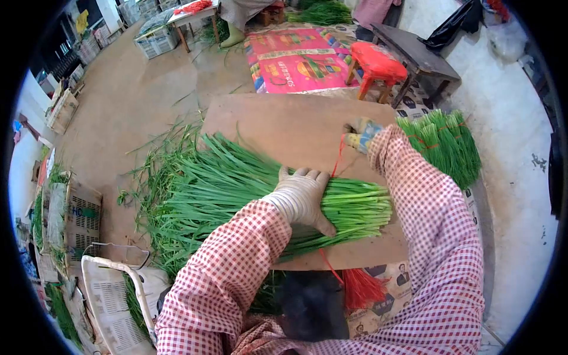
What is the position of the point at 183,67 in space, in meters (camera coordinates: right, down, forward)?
(-0.891, -0.928, 1.201)

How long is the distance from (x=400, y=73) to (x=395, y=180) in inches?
33.40

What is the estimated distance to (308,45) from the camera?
1.21 metres

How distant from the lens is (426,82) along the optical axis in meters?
1.02

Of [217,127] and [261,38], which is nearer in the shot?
[217,127]

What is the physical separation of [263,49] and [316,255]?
1462 millimetres

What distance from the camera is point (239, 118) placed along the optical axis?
19.19 inches

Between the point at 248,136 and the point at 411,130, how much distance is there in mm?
843

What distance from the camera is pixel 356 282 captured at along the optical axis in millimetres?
637

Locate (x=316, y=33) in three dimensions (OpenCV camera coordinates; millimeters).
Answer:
(280, -1293, 1300)

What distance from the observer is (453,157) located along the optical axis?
72.1 centimetres

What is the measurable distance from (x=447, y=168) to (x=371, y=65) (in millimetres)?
710

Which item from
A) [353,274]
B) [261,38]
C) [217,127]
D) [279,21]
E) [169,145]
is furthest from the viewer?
[279,21]

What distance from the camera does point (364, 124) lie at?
310 mm

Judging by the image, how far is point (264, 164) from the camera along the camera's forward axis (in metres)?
0.42

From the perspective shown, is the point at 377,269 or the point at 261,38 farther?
the point at 261,38

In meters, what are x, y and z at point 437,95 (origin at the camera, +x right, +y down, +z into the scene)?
(1.229, -0.628, 0.979)

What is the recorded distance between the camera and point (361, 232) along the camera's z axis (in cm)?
34.0

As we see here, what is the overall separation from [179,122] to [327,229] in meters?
1.09

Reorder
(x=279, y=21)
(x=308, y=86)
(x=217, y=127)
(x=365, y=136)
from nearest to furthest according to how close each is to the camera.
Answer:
(x=365, y=136), (x=217, y=127), (x=308, y=86), (x=279, y=21)

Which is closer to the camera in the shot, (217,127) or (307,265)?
(307,265)

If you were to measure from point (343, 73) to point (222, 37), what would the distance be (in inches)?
47.49

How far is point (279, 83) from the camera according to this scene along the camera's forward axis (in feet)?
3.46
